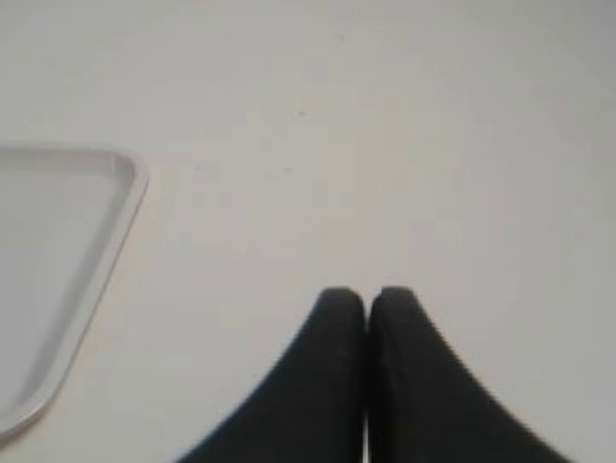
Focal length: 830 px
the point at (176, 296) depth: 0.38 m
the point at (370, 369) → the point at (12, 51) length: 0.53 m
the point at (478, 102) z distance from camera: 0.51 m
